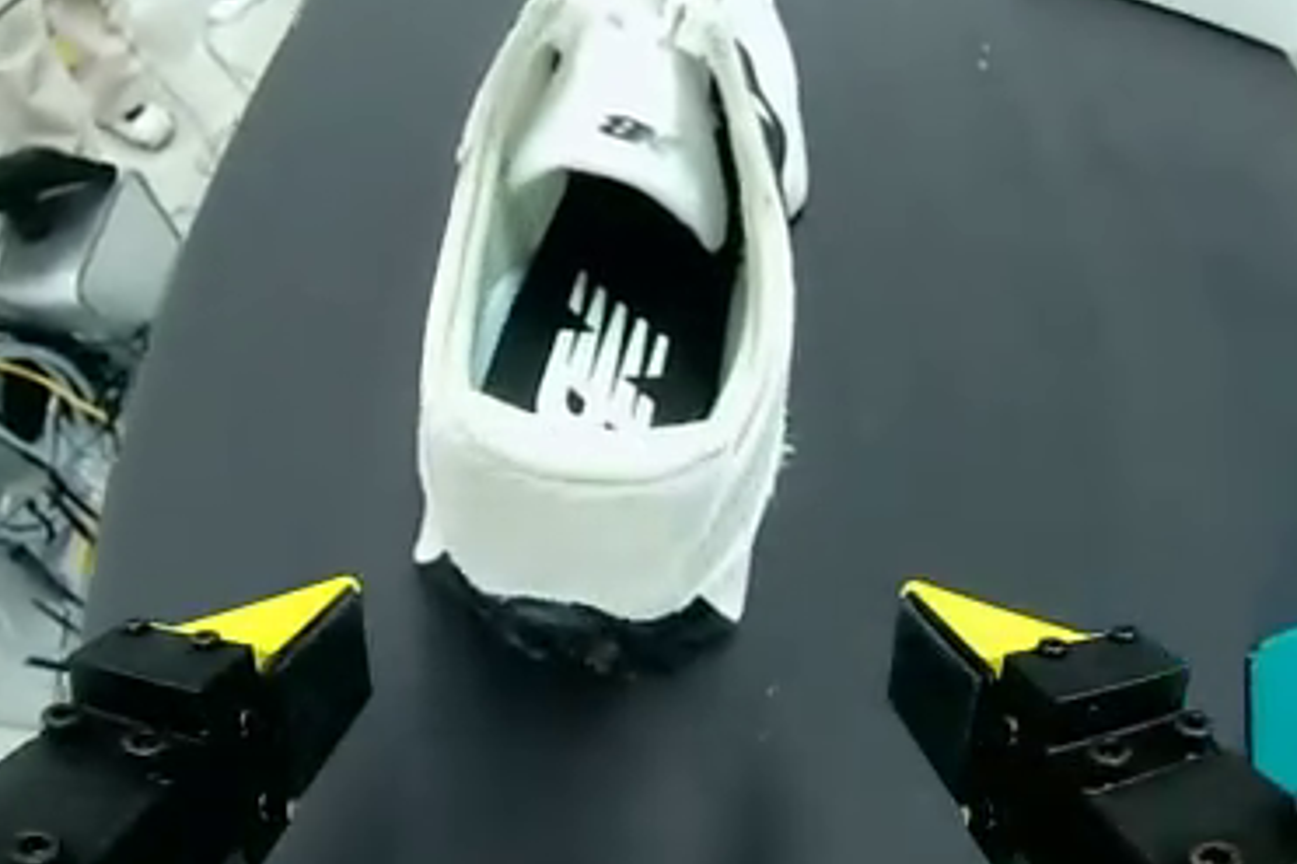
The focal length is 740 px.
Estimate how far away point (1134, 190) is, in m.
0.291
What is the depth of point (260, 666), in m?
0.086
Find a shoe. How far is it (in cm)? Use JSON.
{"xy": [603, 271], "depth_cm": 21.0}
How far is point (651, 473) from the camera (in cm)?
11.9
